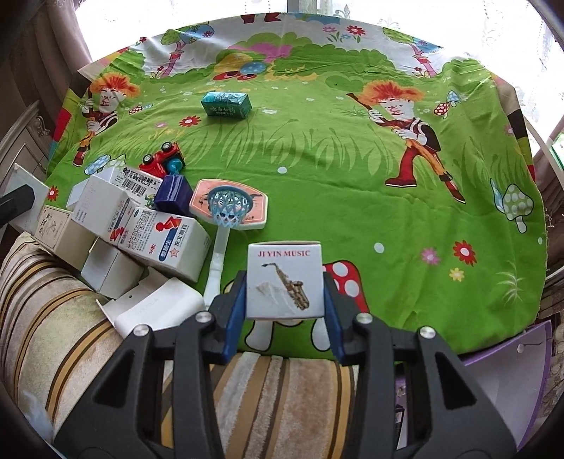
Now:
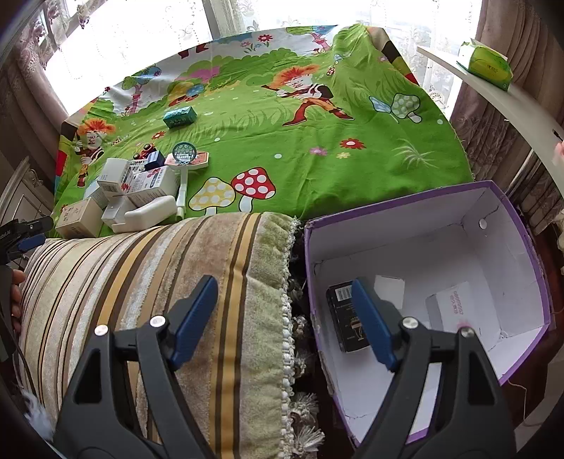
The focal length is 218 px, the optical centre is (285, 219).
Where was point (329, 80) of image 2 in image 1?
[436, 121]
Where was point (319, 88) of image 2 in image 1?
[423, 129]
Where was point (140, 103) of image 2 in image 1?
[177, 66]
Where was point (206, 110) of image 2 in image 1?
[266, 104]
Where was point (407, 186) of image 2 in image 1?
[497, 332]
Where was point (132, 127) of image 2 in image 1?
[159, 95]
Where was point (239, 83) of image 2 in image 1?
[316, 77]
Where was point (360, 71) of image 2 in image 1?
[476, 129]
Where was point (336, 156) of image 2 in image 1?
[449, 274]
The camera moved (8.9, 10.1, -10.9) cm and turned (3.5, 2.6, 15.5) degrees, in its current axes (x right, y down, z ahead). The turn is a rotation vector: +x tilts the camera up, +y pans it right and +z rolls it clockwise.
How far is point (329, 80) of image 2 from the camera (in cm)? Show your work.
In image 1: (436, 121)
Lens distortion: too large to triangulate
Depth by eye ≈ 39.3 cm
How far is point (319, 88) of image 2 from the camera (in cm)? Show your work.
In image 1: (423, 129)
Lens distortion: too large to triangulate
Depth by eye ≈ 39.8 cm
